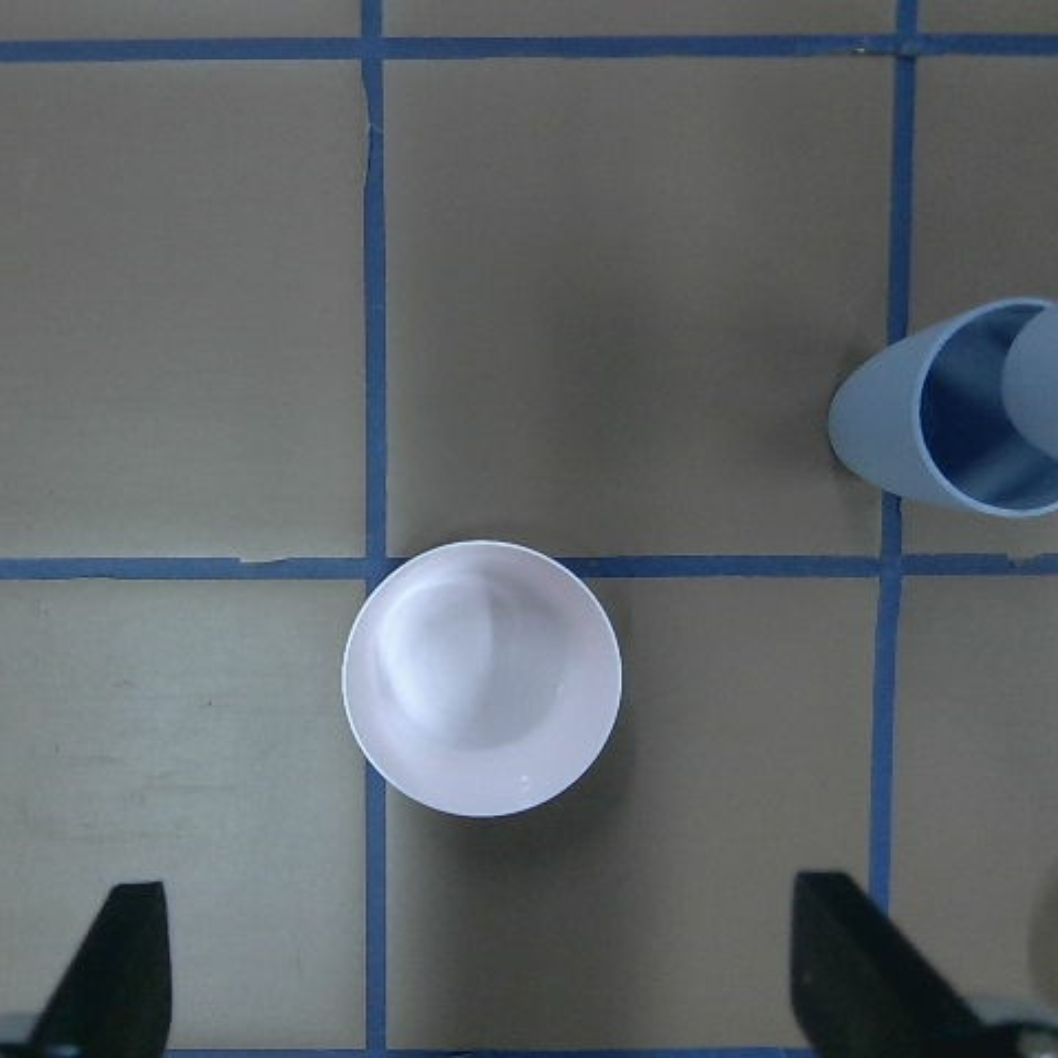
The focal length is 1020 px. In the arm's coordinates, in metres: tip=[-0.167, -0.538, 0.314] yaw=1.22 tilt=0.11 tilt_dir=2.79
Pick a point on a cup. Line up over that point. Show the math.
Cup: at (1045, 384)
Where the gripper would land: (427, 652)
Error right in the image ≈ 0.205 m
Error up in the image ≈ 0.101 m
Image right, in the arm's axes = (cos(yaw), sin(yaw)) = (cos(1.22), sin(1.22)) = (0.344, 0.939)
Image up, in the arm's axes = (-sin(yaw), cos(yaw)) = (-0.939, 0.344)
Move = error right · image right + error up · image up = 0.205 · (0.344, 0.939) + 0.101 · (-0.939, 0.344) = (-0.024, 0.227) m
Target = tip + move = (-0.167, -0.538) + (-0.024, 0.227) = (-0.191, -0.311) m
Distance to move = √((-0.024)² + 0.227²) = 0.228 m
Lined up already (within 0.02 m)? 0.228 ≥ 0.02, so no
